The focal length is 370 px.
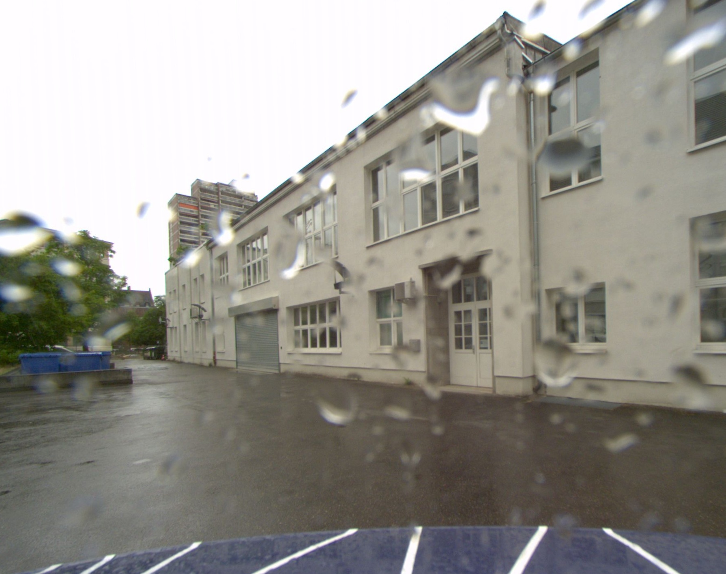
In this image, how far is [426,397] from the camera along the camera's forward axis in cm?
953

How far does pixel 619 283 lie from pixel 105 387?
16.4 meters

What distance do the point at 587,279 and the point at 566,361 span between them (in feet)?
6.02

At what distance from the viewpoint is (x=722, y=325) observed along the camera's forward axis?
7067 mm

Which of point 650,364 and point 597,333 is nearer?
point 650,364

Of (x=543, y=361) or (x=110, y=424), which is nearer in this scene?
(x=543, y=361)

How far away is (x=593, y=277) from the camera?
23.7 ft

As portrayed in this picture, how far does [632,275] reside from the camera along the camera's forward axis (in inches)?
260

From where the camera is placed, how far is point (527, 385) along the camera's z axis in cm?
792

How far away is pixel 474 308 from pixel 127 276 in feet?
170

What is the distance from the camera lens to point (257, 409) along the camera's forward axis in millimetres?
9367

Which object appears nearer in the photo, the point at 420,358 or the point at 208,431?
the point at 208,431

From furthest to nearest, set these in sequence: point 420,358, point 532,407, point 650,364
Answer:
point 420,358 > point 532,407 > point 650,364

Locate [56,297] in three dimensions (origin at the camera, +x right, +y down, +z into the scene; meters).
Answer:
(-15.75, 0.81, 22.20)

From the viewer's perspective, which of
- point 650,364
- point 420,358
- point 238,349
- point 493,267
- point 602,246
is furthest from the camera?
point 238,349

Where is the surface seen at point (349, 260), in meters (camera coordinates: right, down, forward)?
(-0.37, -0.88, 13.80)

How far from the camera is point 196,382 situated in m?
16.6

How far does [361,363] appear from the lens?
42.4 ft

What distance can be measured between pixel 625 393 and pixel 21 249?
87.3ft

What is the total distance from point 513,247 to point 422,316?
359 centimetres

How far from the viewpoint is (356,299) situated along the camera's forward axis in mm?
13374

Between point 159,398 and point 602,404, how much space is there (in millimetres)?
12622

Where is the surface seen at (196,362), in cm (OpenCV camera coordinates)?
(-1308, 624, 3145)
